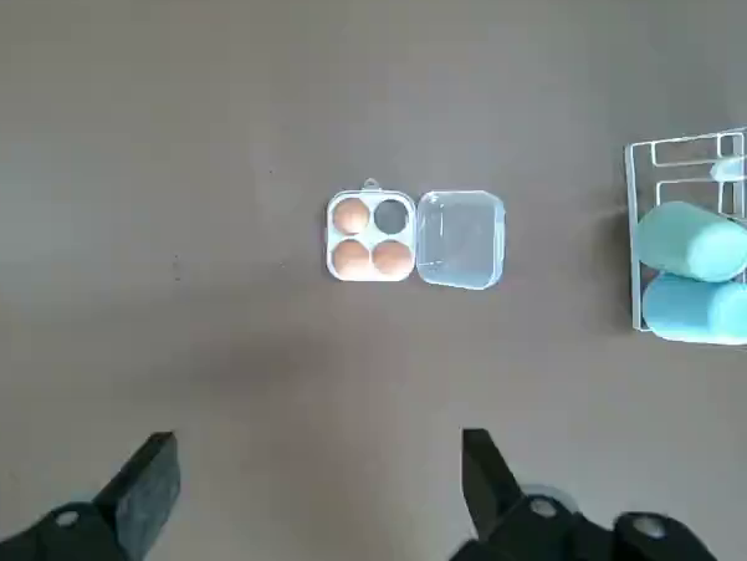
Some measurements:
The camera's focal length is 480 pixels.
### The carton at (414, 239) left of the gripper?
No.

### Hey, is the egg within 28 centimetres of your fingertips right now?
No.

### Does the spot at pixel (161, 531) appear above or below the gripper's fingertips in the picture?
Below.

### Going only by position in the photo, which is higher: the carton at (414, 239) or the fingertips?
The carton at (414, 239).

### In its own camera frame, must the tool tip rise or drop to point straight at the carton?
up

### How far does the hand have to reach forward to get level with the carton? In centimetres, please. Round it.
41

